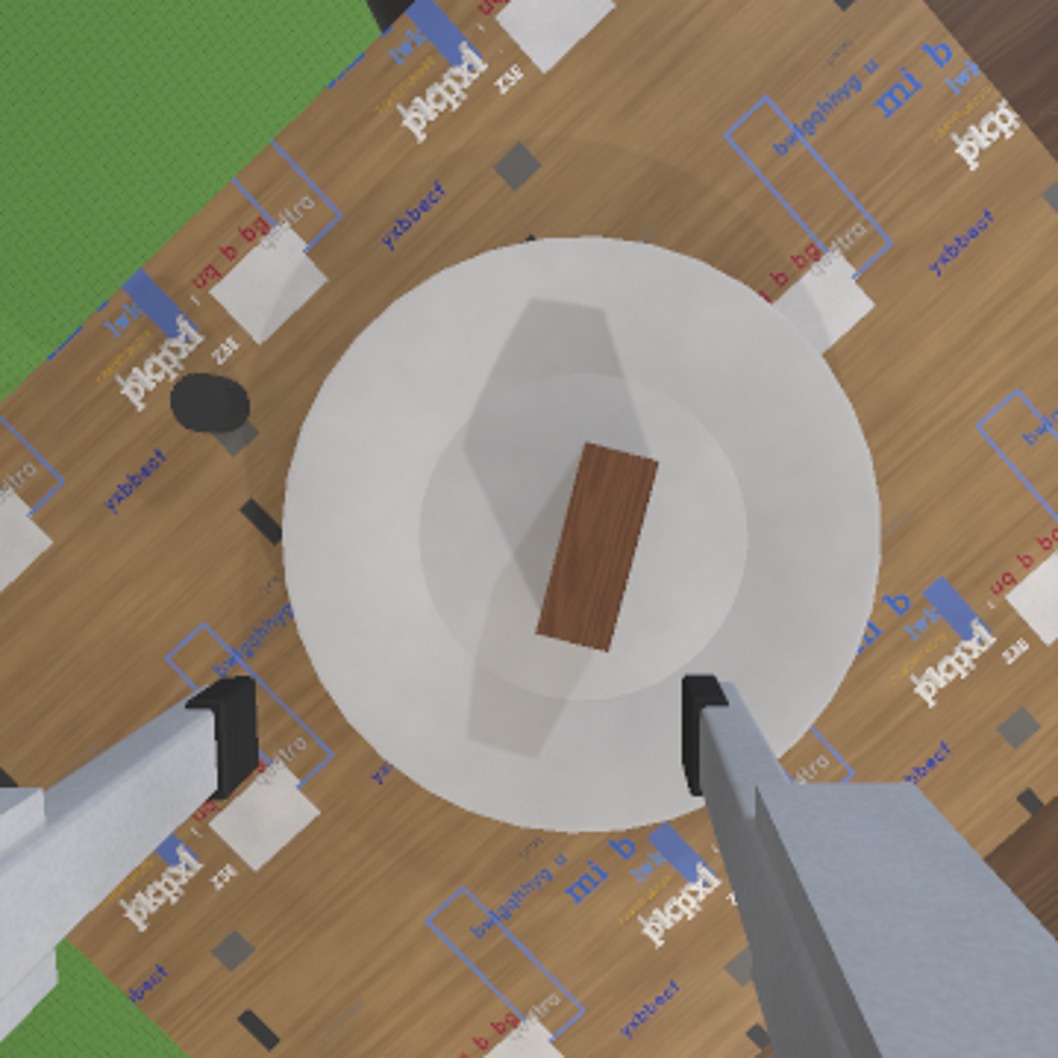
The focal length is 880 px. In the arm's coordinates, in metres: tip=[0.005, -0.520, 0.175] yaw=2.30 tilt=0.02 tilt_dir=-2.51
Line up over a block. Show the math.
Block: at (598, 548)
Spot straight below the gripper: (538, 565)
Error right in the image ≈ 0.024 m
Error up in the image ≈ 0.012 m
Image right, in the arm's axes = (cos(yaw), sin(yaw)) = (cos(2.30), sin(2.30)) = (-0.666, 0.746)
Image up, in the arm's axes = (-sin(yaw), cos(yaw)) = (-0.746, -0.666)
Move = error right × image right + error up × image up = 0.024 × (-0.666, 0.746) + 0.012 × (-0.746, -0.666) = (-0.025, 0.010) m
Goal = tip + move = (0.005, -0.520) + (-0.025, 0.010) = (-0.020, -0.510) m
Length of the move = √((-0.025)² + 0.010²) = 0.027 m
Lined up before moving (within 0.02 m)? 0.027 ≥ 0.02, so no
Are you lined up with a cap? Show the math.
Cap: at (210, 404)
Spot straight below the gripper: (538, 565)
Error right in the image ≈ -0.128 m
Error up in the image ≈ 0.067 m
Image right, in the arm's axes = (cos(yaw), sin(yaw)) = (cos(2.30), sin(2.30)) = (-0.666, 0.746)
Image up, in the arm's axes = (-sin(yaw), cos(yaw)) = (-0.746, -0.666)
Move = error right × image right + error up × image up = -0.128 × (-0.666, 0.746) + 0.067 × (-0.746, -0.666) = (0.035, -0.140) m
Goal = tip + move = (0.005, -0.520) + (0.035, -0.140) = (0.040, -0.660) m
Length of the move = √(0.035² + (-0.140)²) = 0.144 m
Lined up (within 0.02 m)? 0.144 ≥ 0.02, so no
